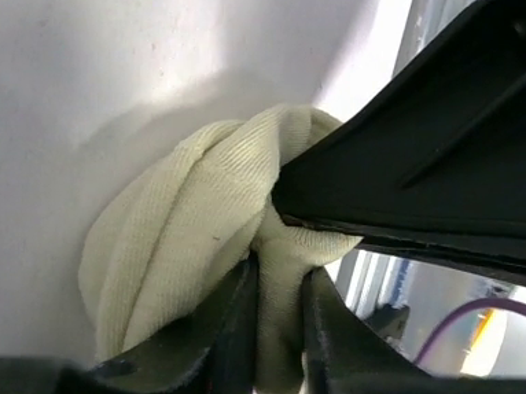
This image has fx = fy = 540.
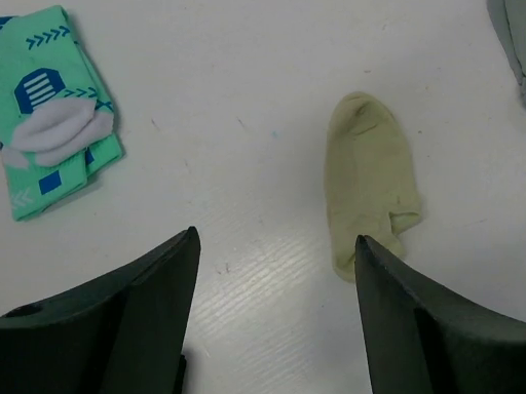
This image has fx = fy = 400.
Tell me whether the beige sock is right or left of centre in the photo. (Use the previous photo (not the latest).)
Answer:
left
